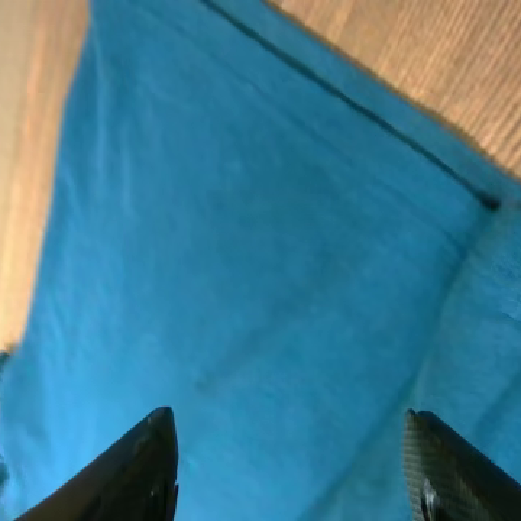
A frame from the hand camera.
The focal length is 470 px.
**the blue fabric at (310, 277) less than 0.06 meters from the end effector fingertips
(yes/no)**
no

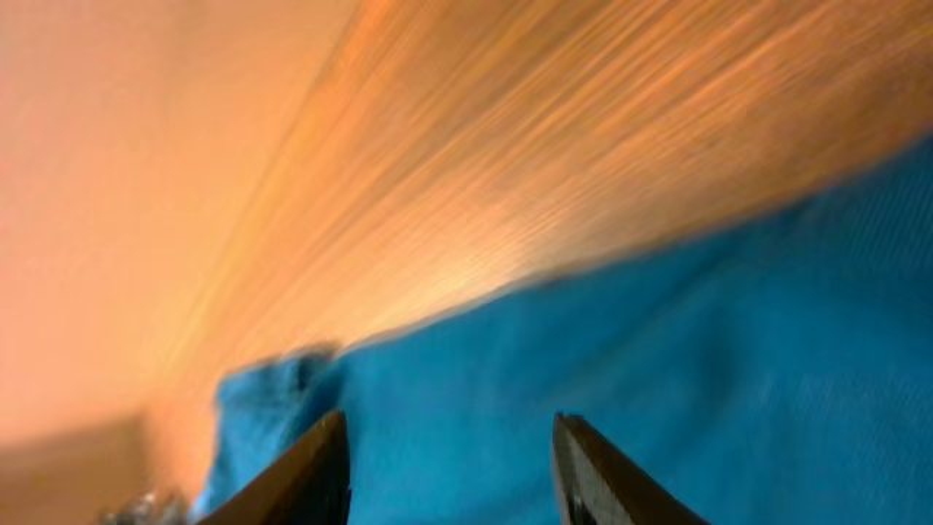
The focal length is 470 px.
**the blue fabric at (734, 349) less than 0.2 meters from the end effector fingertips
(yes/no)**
yes

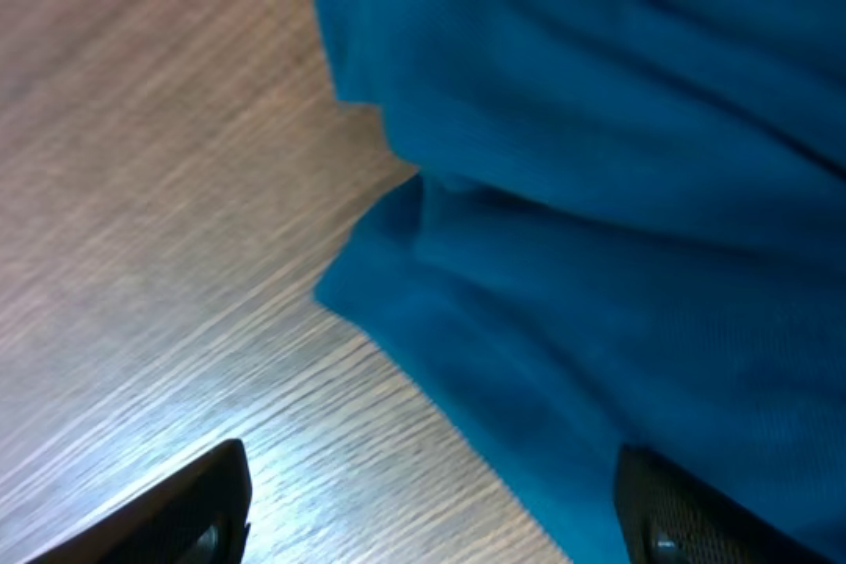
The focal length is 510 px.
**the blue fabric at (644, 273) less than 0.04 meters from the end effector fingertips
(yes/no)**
no

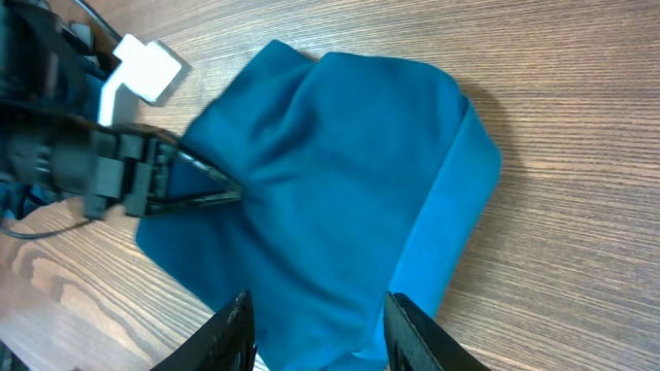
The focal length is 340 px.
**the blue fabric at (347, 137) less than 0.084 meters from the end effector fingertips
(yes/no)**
no

